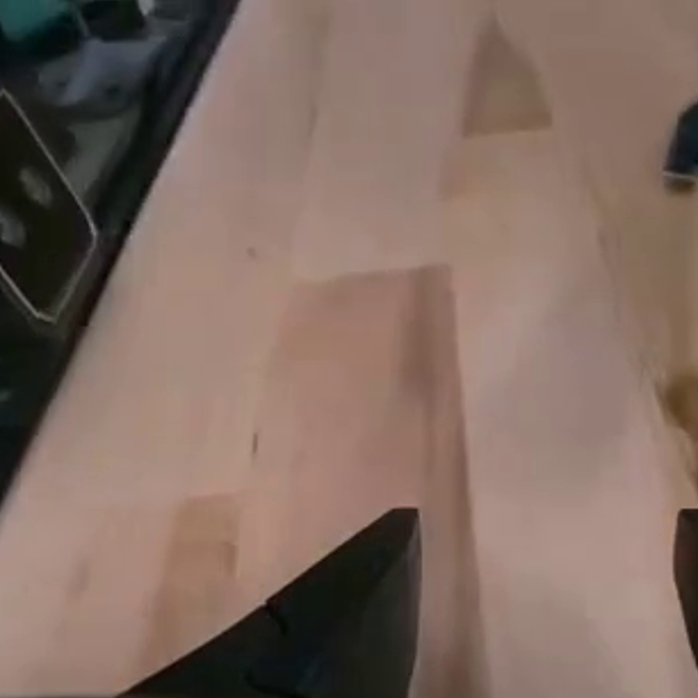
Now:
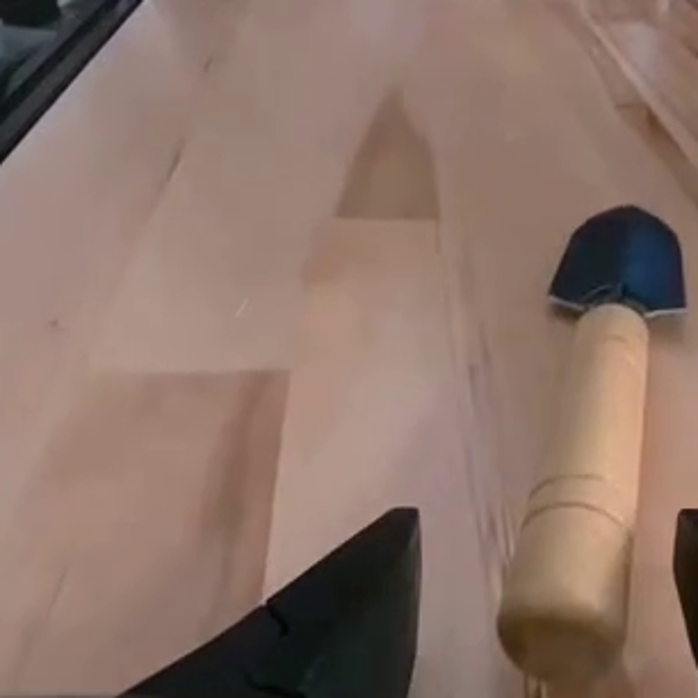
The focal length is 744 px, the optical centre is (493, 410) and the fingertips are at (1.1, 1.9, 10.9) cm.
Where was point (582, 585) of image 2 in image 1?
out of view
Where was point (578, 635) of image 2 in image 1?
out of view
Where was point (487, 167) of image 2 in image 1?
[588, 74]
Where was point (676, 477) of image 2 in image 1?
out of view
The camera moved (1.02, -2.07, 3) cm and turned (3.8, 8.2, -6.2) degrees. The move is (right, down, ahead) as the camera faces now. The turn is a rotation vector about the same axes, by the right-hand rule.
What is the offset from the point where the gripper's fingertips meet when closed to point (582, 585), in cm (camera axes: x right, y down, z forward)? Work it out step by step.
Same point in image 1: out of view, so can't triangulate
Depth by eye ≈ 10.0 cm
Right of the camera = (x - centre x) · depth / focal length = (582 - 493) · 10.0 / 744 = 1.2 cm
Down from the camera = (y - centre y) · depth / focal length = (585 - 410) · 10.0 / 744 = 2.4 cm
From the fingertips = (right, down, depth) - fingertips = (1.2, 2.4, 10.0) - (1.1, 1.9, 10.9) = (0.1, 0.5, -0.9) cm
Would the fingertips close on that exact spot? yes
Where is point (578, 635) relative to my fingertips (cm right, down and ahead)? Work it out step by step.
Same point in image 1: out of view, so can't triangulate
Depth by eye ≈ 9.8 cm
Right of the camera = (x - centre x) · depth / focal length = (578 - 493) · 9.8 / 744 = 1.1 cm
Down from the camera = (y - centre y) · depth / focal length = (635 - 410) · 9.8 / 744 = 3.0 cm
From the fingertips = (right, down, depth) - fingertips = (1.1, 3.0, 9.8) - (1.1, 1.9, 10.9) = (0.0, 1.1, -1.1) cm
Would the fingertips close on that exact spot? yes
